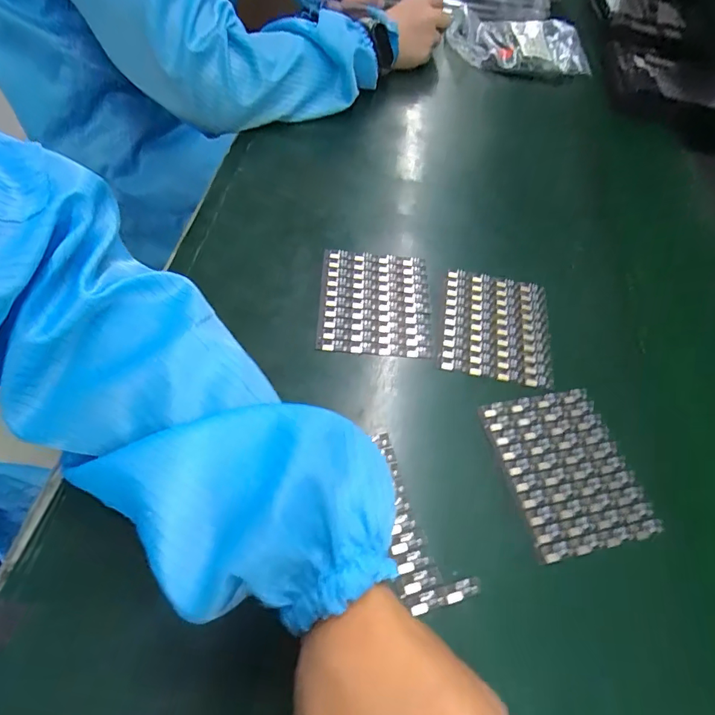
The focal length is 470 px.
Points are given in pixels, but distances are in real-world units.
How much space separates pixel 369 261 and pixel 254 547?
0.255 metres

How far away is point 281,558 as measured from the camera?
0.177 metres

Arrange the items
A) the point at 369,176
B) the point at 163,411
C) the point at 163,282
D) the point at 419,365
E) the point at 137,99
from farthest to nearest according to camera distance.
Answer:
the point at 137,99, the point at 369,176, the point at 419,365, the point at 163,282, the point at 163,411

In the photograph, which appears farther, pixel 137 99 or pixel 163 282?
pixel 137 99

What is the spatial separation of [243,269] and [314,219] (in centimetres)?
9.4

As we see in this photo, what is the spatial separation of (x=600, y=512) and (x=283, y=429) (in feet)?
0.660

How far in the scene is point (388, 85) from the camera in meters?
0.589

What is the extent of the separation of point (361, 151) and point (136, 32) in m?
0.227

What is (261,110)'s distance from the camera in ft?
1.480

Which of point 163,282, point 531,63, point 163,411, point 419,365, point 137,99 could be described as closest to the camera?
point 163,411

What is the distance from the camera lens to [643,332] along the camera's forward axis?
1058 millimetres

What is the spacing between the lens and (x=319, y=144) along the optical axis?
1.677ft

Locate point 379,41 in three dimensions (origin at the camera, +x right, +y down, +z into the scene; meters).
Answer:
(0.024, -0.348, 0.515)

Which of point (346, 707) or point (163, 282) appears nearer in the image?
point (346, 707)

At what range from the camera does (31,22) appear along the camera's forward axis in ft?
1.766

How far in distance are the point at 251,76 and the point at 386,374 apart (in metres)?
0.322

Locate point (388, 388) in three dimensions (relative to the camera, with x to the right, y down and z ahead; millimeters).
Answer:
(21, 21, 312)

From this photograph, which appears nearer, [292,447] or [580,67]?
[292,447]

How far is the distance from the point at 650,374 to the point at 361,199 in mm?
1035

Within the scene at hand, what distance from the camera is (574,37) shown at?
2.113 feet

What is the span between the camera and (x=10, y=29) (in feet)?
1.784

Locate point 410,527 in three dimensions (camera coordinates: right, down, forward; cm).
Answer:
(3.0, 9.6, 26.2)

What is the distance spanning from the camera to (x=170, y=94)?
0.445 metres
